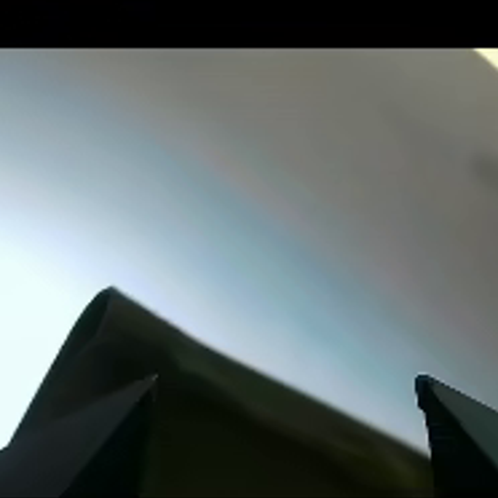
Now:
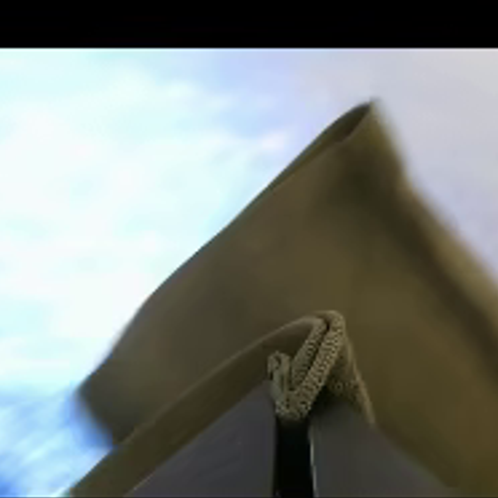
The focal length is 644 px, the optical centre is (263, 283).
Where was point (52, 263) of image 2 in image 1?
out of view
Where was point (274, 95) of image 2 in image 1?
[111, 189]
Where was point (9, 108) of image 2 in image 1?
out of view
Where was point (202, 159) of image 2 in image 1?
[36, 265]
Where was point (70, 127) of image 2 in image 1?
out of view
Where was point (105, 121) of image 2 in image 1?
out of view
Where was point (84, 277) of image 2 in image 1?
out of view
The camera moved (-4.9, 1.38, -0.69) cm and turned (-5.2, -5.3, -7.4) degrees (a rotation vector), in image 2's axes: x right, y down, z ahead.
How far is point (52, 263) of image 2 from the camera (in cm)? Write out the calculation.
In image 1: out of view, so can't triangulate
Depth: about 30.3 cm
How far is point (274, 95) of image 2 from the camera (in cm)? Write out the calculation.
In image 1: (111, 189)
Lens distortion: small
With the camera's turn undone = (111, 189) rotated by (5.2, 5.3, 7.4) degrees = (187, 115)
Disparity in x = 187 - 274 = -87 px
Pixels from centre = 187 - 263 = -76 px
Depth = (focal length * move right - pixels from centre * move ahead) / disparity = (644 * (-4.9) - (-76) * (-0.69)) / (-87) = (-3155.6 - 52.44) / (-87) = -3208.04 / (-87) = 36.9 cm
